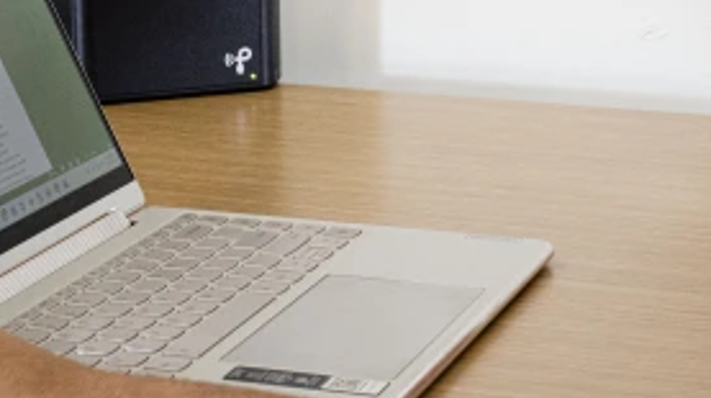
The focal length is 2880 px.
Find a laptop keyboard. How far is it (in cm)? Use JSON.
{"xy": [178, 291], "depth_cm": 158.0}
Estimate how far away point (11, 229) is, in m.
1.594
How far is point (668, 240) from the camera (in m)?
1.702
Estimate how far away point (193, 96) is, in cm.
201.6
